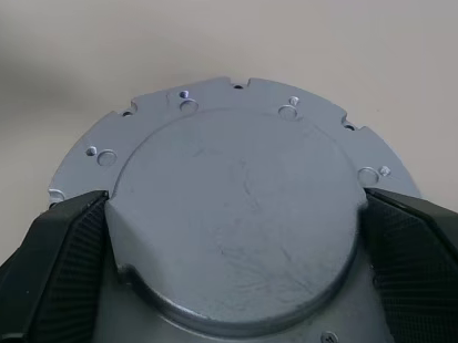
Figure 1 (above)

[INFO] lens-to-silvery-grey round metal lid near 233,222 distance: 93 millimeters
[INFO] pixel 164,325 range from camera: 84 millimeters
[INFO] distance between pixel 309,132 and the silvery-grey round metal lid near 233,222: 30 millimeters
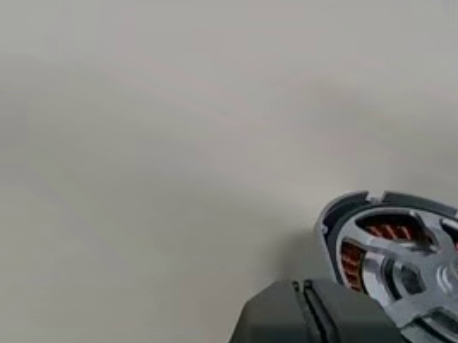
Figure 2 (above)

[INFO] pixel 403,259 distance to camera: 196 millimeters
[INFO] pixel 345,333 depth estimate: 75 millimeters
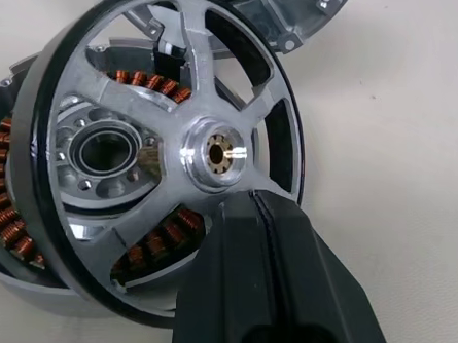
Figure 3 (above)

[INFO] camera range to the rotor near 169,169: 90 millimeters
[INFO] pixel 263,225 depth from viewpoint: 77 millimeters
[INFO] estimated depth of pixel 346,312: 63 millimeters
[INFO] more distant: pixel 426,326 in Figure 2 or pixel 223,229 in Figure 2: Pixel 223,229 in Figure 2
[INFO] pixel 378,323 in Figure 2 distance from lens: 78 millimeters
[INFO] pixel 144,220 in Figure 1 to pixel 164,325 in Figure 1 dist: 21 millimeters
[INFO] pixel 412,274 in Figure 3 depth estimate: 126 millimeters
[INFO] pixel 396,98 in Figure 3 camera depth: 166 millimeters
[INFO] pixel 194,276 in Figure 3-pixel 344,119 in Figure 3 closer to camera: Pixel 194,276 in Figure 3
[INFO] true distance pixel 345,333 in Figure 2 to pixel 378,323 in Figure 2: 5 millimeters
